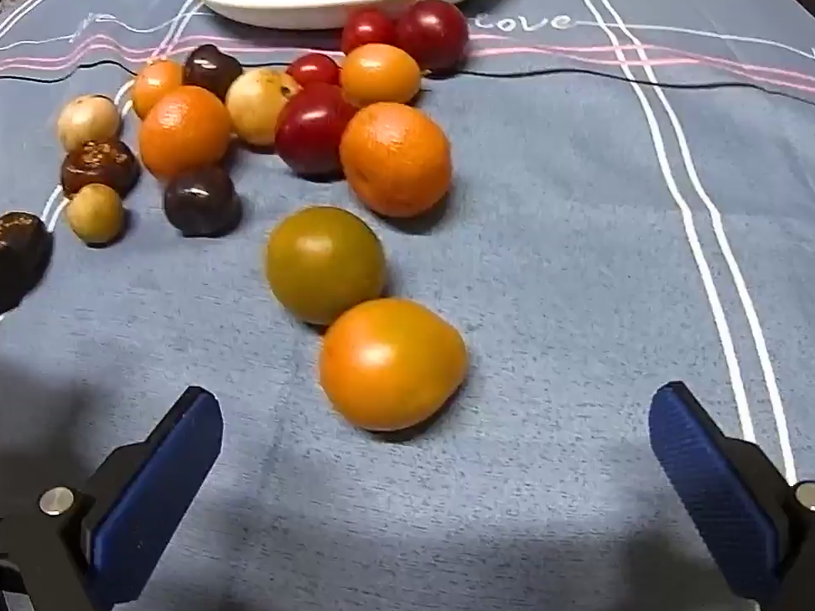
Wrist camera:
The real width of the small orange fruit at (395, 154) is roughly 4.4 centimeters.
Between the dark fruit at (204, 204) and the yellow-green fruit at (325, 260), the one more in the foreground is the yellow-green fruit.
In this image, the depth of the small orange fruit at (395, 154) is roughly 17.9 centimeters.
